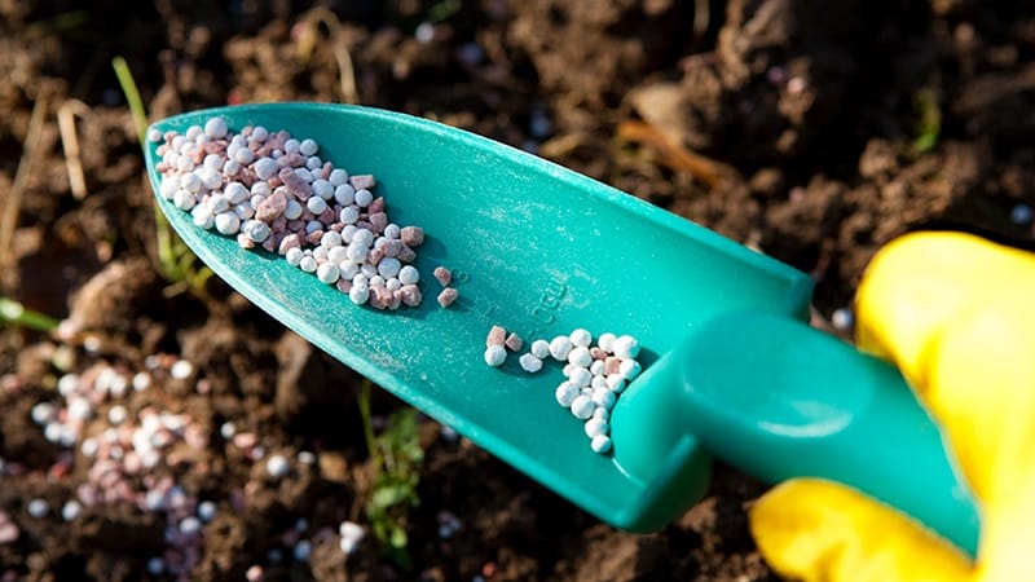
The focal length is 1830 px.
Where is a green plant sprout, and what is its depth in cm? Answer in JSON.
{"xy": [166, 238], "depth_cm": 55.1}
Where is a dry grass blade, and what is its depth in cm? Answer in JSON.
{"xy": [677, 153], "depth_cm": 56.6}
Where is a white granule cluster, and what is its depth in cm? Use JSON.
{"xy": [293, 208], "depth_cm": 47.3}
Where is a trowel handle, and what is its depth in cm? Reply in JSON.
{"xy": [817, 415], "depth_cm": 40.1}
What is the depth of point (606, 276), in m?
0.46
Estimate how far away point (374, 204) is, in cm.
47.6
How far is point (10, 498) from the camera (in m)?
0.52
